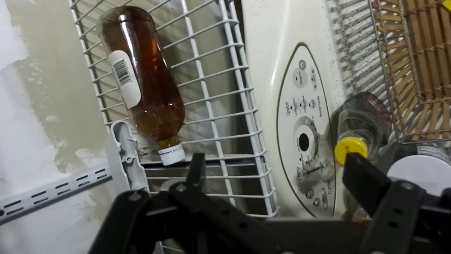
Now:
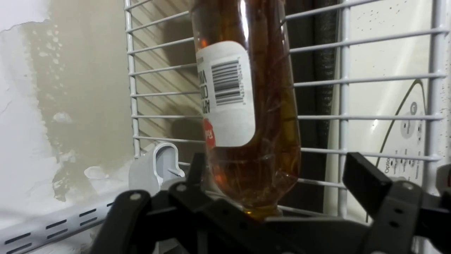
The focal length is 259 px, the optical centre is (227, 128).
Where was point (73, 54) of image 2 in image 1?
[50, 75]
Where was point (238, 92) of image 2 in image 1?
[128, 76]
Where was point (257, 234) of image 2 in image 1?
on the gripper
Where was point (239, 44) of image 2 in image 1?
[123, 51]
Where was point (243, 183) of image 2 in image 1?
[145, 125]
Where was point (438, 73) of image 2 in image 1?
[229, 44]
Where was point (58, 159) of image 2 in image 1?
[55, 146]
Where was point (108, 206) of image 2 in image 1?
[96, 173]
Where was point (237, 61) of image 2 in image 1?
[123, 60]
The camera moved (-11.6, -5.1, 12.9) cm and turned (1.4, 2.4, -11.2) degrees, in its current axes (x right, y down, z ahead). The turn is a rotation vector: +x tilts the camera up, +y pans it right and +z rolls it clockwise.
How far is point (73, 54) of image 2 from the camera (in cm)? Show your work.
Same point in image 1: (50, 75)
Lens distortion: small
With the camera's turn undone = (50, 75) rotated by (-1.4, -2.4, 11.2) degrees = (48, 45)
Disparity in x = 48 - 73 = -25 px
Pixels from centre = 48 - 227 = -179 px
Depth = (focal length * move right - pixels from centre * move ahead) / disparity = (259 * (-11.6) - (-179) * 12.9) / (-25) = (-3004.4 - (-2309.1)) / (-25) = -695.3 / (-25) = 27.8 cm
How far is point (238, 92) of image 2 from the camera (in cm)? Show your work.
Same point in image 1: (128, 76)
Lens distortion: small
With the camera's turn undone = (128, 76) rotated by (-1.4, -2.4, 11.2) degrees = (128, 62)
Disparity in x = 128 - 238 = -110 px
Pixels from centre = 128 - 227 = -99 px
Depth = (focal length * move right - pixels from centre * move ahead) / disparity = (259 * (-11.6) - (-99) * 12.9) / (-110) = (-3004.4 - (-1277.1)) / (-110) = -1727.3 / (-110) = 15.7 cm
